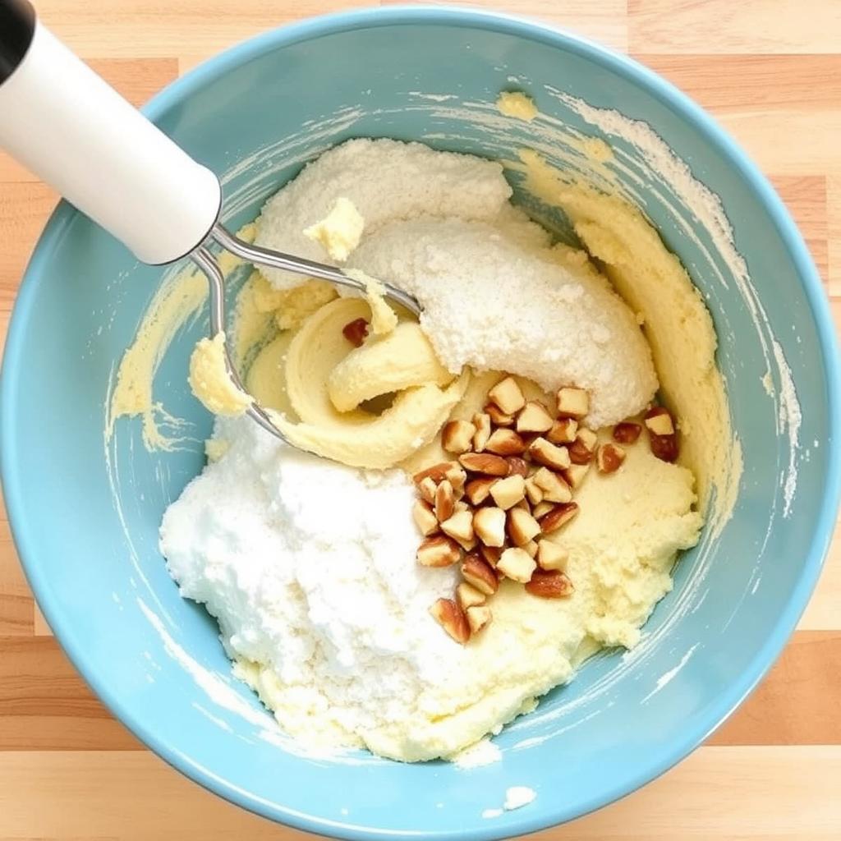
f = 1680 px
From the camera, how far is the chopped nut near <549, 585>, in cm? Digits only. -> 49.8
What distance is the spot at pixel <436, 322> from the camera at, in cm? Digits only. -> 49.4
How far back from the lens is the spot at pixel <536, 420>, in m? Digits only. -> 0.503
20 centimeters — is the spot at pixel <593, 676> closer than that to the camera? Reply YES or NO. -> NO
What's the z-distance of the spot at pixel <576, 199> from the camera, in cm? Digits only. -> 50.0
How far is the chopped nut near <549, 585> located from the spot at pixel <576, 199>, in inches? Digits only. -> 4.5
